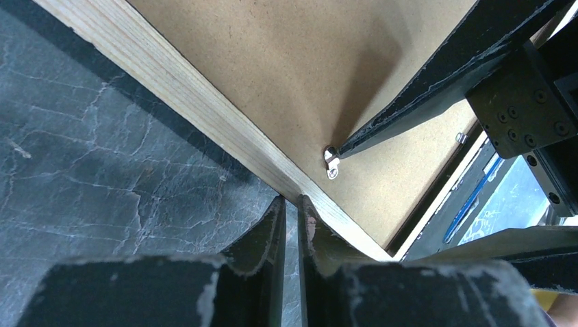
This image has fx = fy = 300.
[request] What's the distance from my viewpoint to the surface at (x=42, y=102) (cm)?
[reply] 9.3 cm
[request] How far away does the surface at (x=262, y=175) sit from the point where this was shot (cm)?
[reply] 12.9 cm
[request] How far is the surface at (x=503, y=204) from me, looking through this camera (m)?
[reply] 0.453 m
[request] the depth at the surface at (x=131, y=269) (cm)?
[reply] 3.4 cm
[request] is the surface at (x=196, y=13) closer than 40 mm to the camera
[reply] no
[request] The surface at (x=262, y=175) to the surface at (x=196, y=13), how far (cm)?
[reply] 6.6 cm
